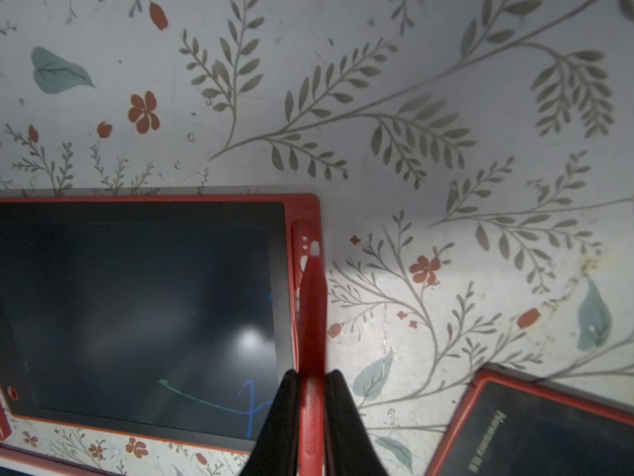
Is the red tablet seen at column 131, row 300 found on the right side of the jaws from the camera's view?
nope
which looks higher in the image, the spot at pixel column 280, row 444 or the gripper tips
the gripper tips
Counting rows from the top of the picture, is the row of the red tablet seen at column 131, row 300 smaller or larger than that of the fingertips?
smaller
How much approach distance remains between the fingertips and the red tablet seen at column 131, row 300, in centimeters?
about 5.1 cm
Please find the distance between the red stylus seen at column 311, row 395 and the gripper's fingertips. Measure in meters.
about 0.008 m
